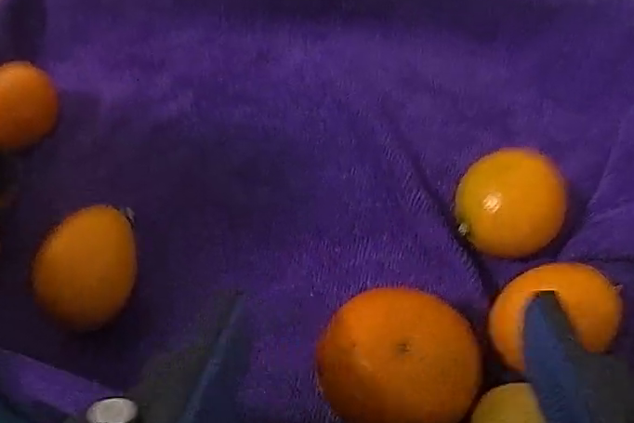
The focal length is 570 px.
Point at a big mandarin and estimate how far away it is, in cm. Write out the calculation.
Location: (399, 364)
Edge pixels: (316, 366), (481, 366)
Size in the image = 481 - 316 = 165 px
True size ≈ 4.1 cm
Distance = focal length * true size / size in the image = 570 * 4.1 / 165 = 14.2 cm
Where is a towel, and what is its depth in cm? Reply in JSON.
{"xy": [284, 125], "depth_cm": 22.4}
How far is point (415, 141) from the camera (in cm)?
21.6
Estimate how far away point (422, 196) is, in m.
0.193
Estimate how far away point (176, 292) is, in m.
0.171
